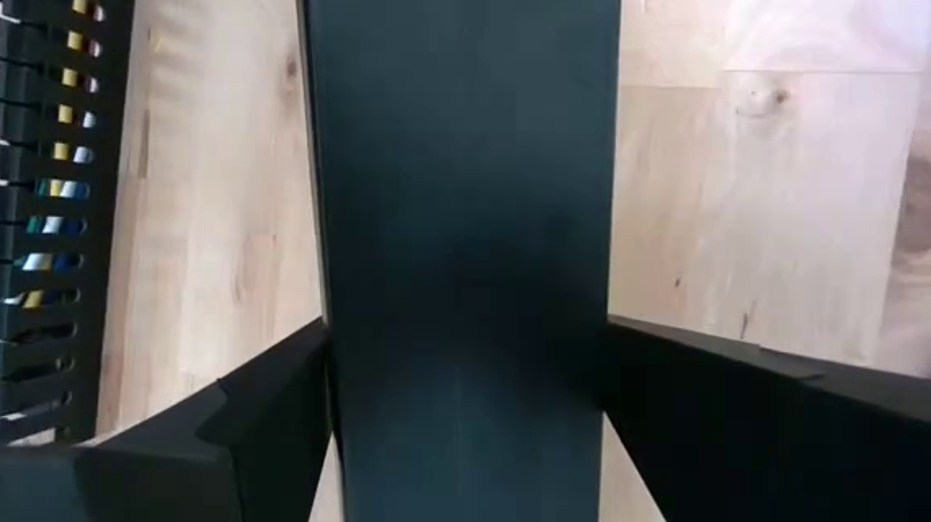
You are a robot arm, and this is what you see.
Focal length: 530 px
how should u move the fingers to reach the wide black bar at (459, 227) (side, height, depth)
Give it in inches. Format: JSON Use signs: + is right and down and forward. -> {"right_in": -0.1, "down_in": -1.1, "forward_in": -0.6}
